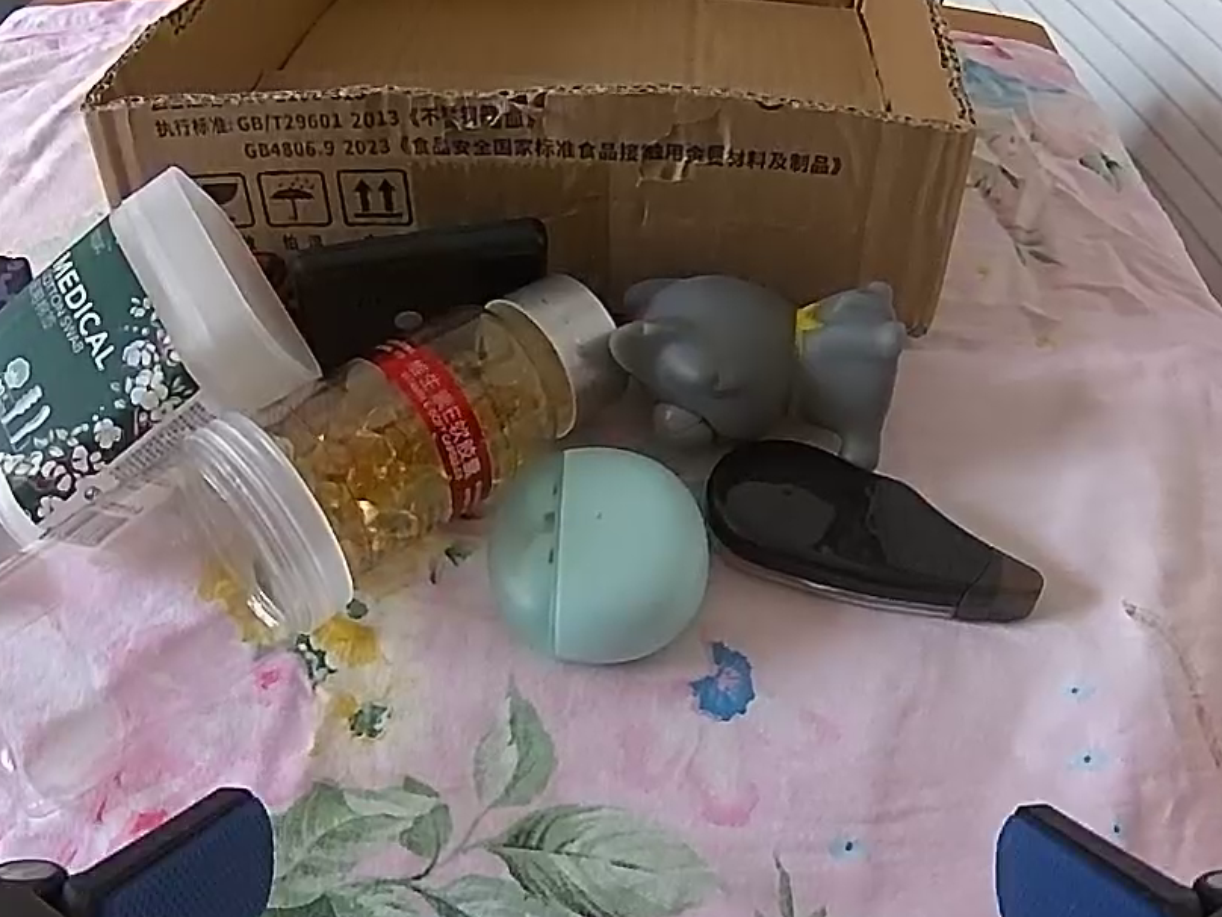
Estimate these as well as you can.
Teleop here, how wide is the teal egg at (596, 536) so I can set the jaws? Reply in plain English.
That'd be about 0.051 metres.

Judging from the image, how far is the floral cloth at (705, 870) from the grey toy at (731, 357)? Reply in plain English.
Close to 0.124 metres.

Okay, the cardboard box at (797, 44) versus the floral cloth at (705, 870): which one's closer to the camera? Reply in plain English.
Going with the floral cloth.

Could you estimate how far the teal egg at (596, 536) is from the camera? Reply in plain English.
Looks like 0.256 metres.

